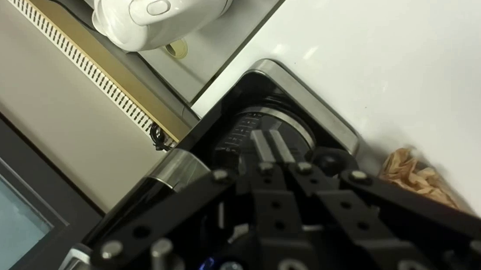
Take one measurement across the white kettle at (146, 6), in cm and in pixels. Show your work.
Physical span ≈ 23.7 cm
Opposite edges: (94, 6), (229, 6)
Apparent span = 229 − 94 = 135 px
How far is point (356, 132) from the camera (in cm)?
45.7
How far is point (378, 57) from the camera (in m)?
0.387
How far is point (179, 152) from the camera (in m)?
0.323
